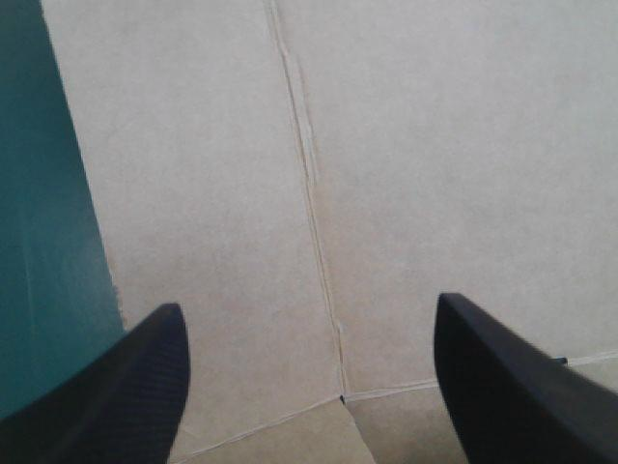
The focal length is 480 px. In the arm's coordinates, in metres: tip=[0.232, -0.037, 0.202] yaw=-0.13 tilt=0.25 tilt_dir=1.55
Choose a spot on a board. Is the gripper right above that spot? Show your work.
Board: pixel (309, 184)
Spot straight below the gripper: (314, 239)
Gap right in the image ≈ -0.002 m
Gap up in the image ≈ 0.029 m
Image right, in the arm's axes = (cos(yaw), sin(yaw)) = (cos(-0.13), sin(-0.13)) = (0.992, -0.130)
Image up, in the arm's axes = (-sin(yaw), cos(yaw)) = (0.130, 0.992)
Move = gap right * image right + gap up * image up = -0.002 * (0.992, -0.130) + 0.029 * (0.130, 0.992) = (0.002, 0.029) m
New position = tip + move = (0.232, -0.037) + (0.002, 0.029) = (0.234, -0.008) m
Length of the move = sqrt(0.002^2 + 0.029^2) = 0.029 m
Lined up (within 0.02 m)? 0.029 >= 0.02, so no
